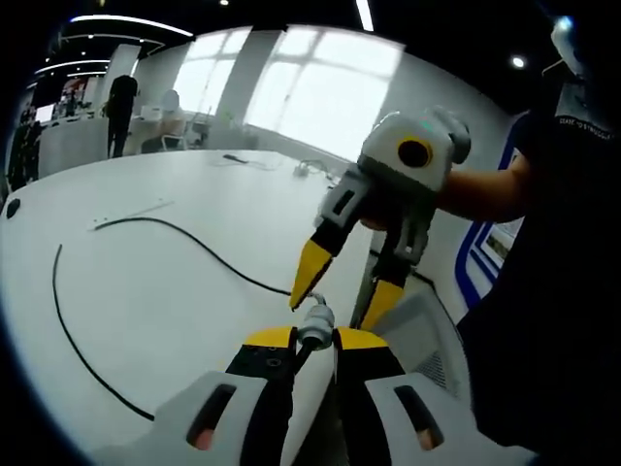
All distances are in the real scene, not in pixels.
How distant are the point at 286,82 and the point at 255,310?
303.9 cm

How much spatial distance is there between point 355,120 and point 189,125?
250.6cm

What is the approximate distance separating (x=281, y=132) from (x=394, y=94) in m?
1.573

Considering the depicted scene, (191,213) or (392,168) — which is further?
(191,213)

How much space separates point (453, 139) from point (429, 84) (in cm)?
259.2

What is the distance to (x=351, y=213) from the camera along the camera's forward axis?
165mm

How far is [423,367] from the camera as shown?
20.3 centimetres

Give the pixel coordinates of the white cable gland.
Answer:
(317, 325)

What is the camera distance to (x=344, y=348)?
84 mm

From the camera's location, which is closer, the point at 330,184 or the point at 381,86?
the point at 330,184

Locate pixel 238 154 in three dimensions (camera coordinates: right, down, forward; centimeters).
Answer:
(-55.5, -59.2, 135.5)

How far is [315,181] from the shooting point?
141.7 cm

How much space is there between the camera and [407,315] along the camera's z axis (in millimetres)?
294

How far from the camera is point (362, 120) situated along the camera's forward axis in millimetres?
2137

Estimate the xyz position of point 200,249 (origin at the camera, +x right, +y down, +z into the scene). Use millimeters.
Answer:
(-245, 31, 395)

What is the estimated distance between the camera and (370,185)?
0.564ft

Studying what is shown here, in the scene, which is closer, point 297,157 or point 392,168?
point 392,168

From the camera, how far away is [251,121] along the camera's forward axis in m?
2.682
